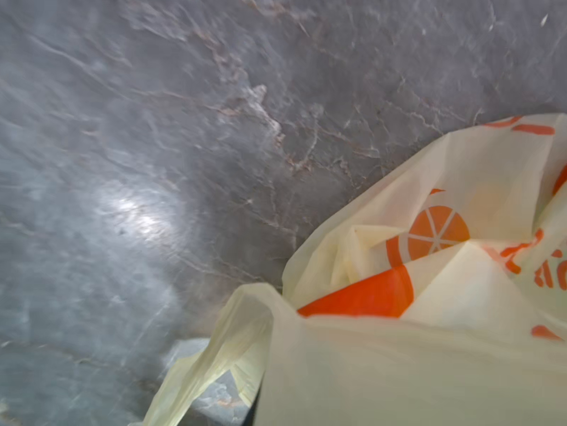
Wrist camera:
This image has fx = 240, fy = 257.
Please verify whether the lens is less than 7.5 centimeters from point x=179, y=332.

Nope.

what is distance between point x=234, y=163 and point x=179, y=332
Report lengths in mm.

80 millimeters.

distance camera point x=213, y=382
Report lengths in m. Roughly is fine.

0.13 meters.

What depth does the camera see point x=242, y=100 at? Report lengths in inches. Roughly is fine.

4 inches.

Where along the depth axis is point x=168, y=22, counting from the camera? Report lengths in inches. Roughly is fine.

3 inches.

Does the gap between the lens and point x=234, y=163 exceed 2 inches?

Yep.

